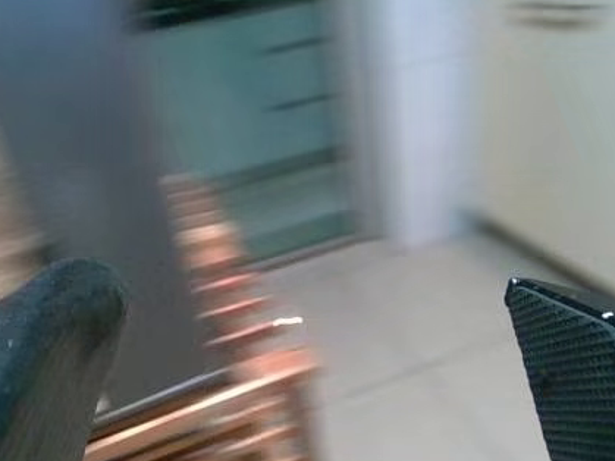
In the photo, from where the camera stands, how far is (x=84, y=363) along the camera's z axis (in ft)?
0.259

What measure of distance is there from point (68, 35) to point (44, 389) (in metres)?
0.301

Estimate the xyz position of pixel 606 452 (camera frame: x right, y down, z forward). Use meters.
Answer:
(0.037, 0.028, 0.077)

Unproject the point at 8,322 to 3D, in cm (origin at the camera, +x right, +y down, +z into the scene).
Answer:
(-3.5, 1.1, 6.8)

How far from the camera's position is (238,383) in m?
0.471

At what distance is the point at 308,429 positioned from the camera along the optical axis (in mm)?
517

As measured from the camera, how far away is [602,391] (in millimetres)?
77

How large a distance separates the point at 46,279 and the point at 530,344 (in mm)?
74

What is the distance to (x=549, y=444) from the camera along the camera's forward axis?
92 mm

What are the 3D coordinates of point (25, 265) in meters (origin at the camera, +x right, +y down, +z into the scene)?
(-0.172, 0.021, 0.352)

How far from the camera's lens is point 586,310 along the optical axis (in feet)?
0.266

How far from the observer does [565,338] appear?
0.280 feet

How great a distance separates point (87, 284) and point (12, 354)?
0.065ft

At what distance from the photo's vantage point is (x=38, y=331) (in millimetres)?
67

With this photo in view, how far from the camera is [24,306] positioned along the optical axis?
0.071 metres
